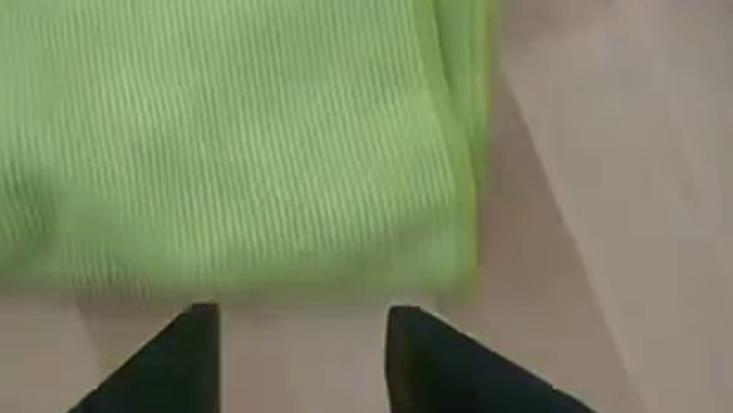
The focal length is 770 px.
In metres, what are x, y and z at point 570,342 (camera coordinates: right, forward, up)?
(0.058, 0.237, -0.040)

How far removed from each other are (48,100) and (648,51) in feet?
0.598

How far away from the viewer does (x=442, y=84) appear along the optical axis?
8.56 inches

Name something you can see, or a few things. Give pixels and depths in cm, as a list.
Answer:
- folded lime green towel (190, 43): 21.1 cm

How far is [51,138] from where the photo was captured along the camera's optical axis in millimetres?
201

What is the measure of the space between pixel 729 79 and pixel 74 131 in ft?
0.662

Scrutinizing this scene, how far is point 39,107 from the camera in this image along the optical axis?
0.203 metres

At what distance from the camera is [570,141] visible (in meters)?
0.245

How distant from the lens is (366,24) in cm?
21.2

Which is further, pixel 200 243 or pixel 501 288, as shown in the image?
pixel 501 288

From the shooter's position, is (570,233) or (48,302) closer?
(48,302)

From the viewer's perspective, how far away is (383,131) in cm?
20.9

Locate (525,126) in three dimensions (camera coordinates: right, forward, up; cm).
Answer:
(4.6, 24.2, 2.4)

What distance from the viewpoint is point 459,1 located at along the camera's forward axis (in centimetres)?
22.7

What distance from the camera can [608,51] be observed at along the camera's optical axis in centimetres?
25.3

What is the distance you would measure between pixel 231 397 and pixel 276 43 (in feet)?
0.319

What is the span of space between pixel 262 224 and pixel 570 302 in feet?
0.313
